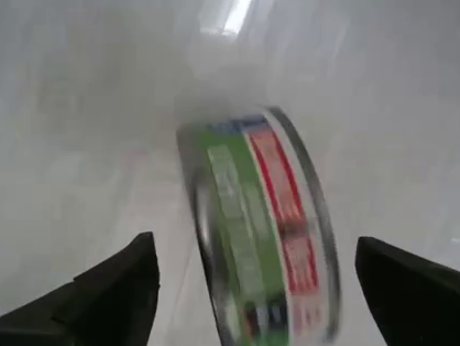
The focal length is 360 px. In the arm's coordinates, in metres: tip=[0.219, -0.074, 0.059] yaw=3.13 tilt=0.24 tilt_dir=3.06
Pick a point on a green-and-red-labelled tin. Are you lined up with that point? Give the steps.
Green-and-red-labelled tin: pixel (259, 233)
Going straight down, the gripper lands at: (266, 250)
Offset right in the picture ≈ -0.007 m
Offset up in the picture ≈ 0.015 m
Picture right, in the arm's axes = (cos(yaw), sin(yaw)) = (cos(3.13), sin(3.13)) = (-1.000, 0.012)
Picture up, in the arm's axes = (-sin(yaw), cos(yaw)) = (-0.012, -1.000)
Move = offset right × picture right + offset up × picture up = -0.007 × (-1.000, 0.012) + 0.015 × (-0.012, -1.000) = (0.007, -0.015) m
New position = tip + move = (0.219, -0.074) + (0.007, -0.015) = (0.226, -0.089) m
Distance to move = √(0.007² + (-0.015)²) = 0.017 m
Lined up (within 0.02 m)? 0.017 < 0.02, so yes
